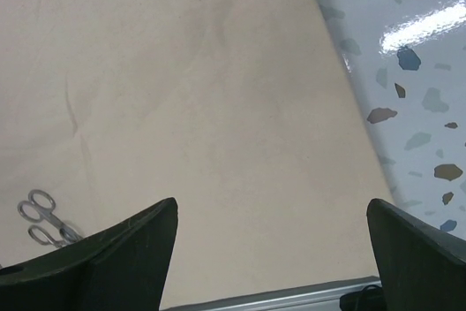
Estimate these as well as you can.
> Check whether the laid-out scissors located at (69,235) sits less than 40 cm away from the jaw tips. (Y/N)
Y.
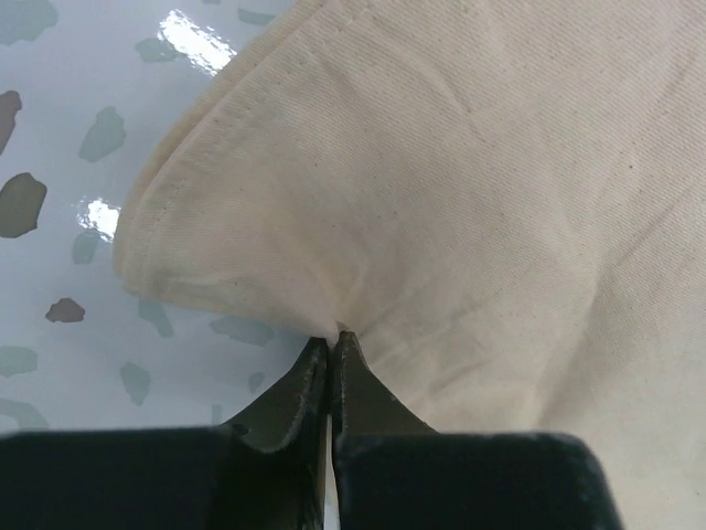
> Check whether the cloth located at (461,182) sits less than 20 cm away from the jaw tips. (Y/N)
Y.
